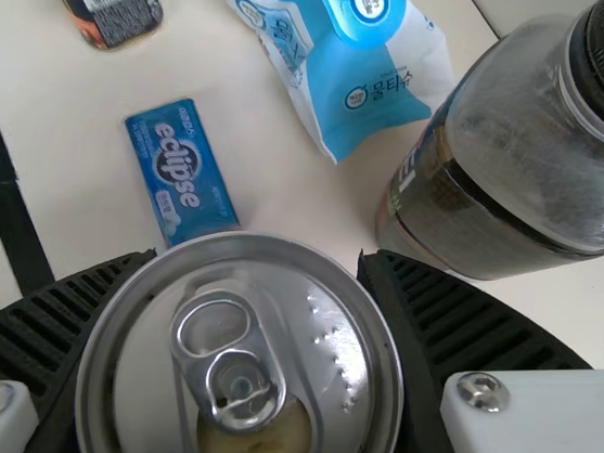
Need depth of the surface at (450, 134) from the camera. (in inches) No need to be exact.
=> Roughly 5 inches.
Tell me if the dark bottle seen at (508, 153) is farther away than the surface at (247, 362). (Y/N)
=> Y.
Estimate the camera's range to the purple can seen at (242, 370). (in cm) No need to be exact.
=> It's roughly 7 centimetres from the lens.
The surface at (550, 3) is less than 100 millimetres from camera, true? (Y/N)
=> N.
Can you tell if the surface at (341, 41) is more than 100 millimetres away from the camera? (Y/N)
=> Y.
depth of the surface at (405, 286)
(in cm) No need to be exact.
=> I'd estimate 10 centimetres.
